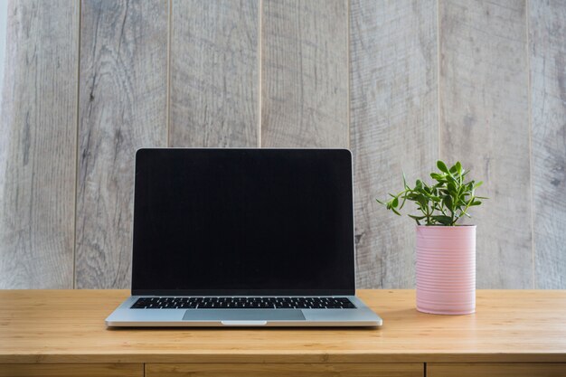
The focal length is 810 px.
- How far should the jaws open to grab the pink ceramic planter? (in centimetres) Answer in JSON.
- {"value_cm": 7.2}
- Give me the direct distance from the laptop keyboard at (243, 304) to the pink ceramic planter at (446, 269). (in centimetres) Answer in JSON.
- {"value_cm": 25.4}
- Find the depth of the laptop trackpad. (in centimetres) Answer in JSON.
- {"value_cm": 94.9}
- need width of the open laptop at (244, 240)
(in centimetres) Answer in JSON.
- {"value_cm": 28.7}
